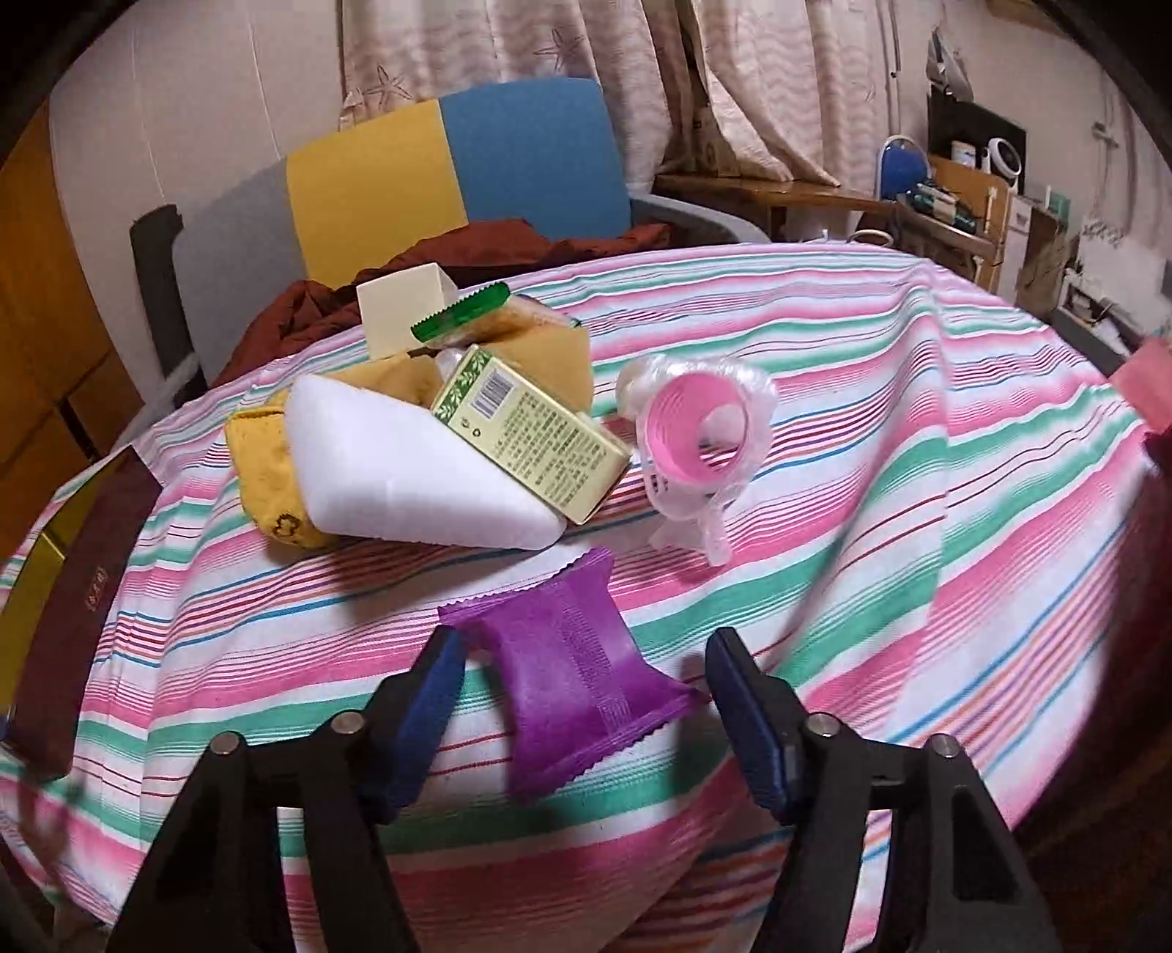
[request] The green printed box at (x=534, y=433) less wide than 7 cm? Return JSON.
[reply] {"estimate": true}
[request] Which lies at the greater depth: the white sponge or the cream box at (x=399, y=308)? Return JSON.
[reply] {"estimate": "cream box"}
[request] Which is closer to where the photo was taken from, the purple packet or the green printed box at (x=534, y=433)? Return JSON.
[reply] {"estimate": "purple packet"}
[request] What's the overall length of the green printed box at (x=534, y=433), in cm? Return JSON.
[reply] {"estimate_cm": 6.9}
